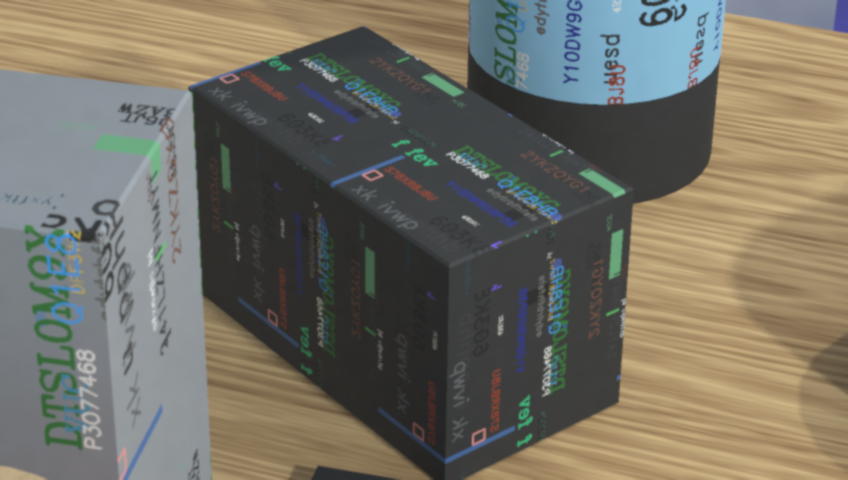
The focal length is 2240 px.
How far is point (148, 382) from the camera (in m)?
0.48
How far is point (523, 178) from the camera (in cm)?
63.4
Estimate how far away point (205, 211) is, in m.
0.70
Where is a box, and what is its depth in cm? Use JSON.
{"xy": [412, 249], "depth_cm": 60.7}
